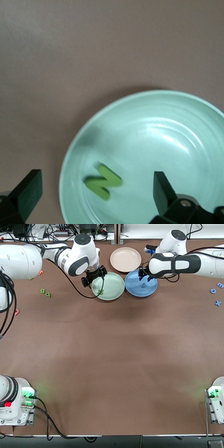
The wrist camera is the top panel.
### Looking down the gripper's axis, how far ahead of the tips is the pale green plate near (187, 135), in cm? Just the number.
4.8

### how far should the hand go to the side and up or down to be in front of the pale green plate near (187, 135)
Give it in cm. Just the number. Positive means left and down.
-9.5, -2.8

